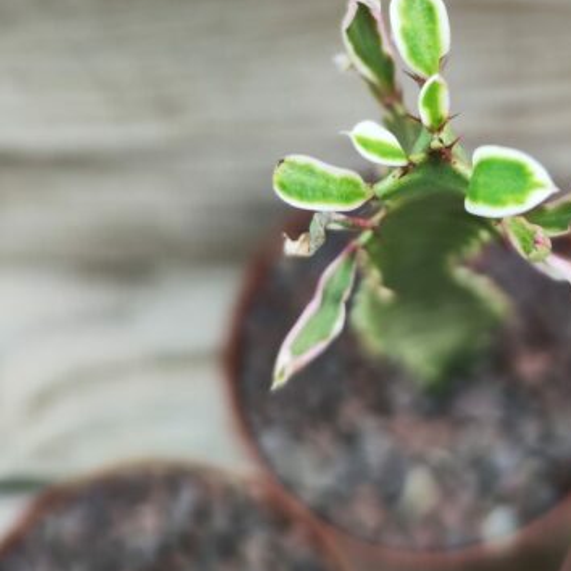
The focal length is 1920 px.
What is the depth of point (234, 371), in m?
0.43
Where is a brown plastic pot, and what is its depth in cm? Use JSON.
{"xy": [347, 342], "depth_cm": 43.1}
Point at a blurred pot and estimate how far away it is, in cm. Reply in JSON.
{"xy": [421, 436], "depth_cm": 43.0}
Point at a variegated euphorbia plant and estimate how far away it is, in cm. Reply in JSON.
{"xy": [423, 208], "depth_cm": 33.6}
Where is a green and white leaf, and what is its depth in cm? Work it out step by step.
Pixel: (318, 318)
Endpoints: (278, 387), (354, 247)
Size in pixels = √((354 − 278)² + (387 − 247)²) = 159 px
True size ≈ 2.8 cm
Distance = focal length × true size / size in pixels = 1920 × 2.8 / 159 = 33.8 cm
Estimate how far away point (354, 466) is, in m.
0.43
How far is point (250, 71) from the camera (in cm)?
43.8
